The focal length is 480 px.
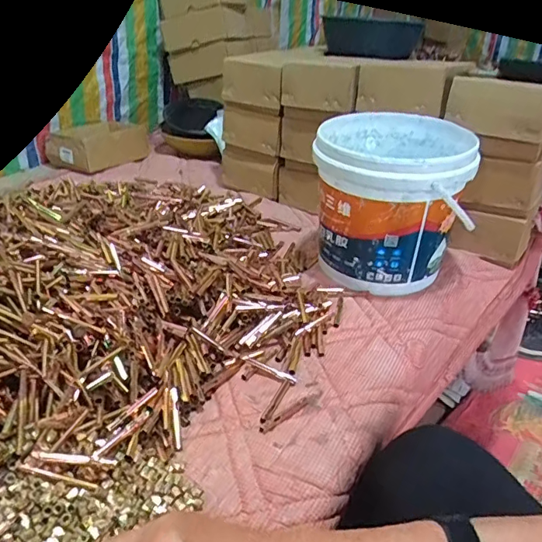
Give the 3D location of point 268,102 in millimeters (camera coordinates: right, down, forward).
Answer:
(-5, -292, 830)

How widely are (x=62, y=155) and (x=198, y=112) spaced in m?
0.33

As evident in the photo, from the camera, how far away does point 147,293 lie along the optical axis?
1.851 feet

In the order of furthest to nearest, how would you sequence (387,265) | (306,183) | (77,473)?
1. (306,183)
2. (387,265)
3. (77,473)

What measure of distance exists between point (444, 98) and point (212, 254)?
15.60 inches

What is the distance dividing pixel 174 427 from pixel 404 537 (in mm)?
223

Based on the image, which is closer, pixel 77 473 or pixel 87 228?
pixel 77 473

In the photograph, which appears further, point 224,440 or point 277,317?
point 277,317

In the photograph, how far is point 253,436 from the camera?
1.483 feet

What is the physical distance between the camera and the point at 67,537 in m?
0.35

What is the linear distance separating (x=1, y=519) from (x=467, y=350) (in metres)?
0.60

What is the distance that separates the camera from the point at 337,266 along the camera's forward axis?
2.200 ft

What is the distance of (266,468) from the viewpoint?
42.1cm

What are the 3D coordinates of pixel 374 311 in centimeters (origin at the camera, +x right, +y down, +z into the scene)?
(13.6, 5.3, 62.8)

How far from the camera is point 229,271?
619 millimetres

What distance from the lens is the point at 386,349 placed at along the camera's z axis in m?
0.56

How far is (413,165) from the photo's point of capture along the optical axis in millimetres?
549

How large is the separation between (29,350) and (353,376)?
1.062 feet

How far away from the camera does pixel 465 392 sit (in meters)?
1.14

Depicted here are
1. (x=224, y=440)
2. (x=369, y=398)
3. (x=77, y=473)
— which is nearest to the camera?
(x=77, y=473)

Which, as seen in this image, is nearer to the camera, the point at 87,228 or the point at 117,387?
the point at 117,387

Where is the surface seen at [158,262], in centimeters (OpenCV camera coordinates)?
(-14.7, -1.1, 62.5)

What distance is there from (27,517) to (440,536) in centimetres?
29.8
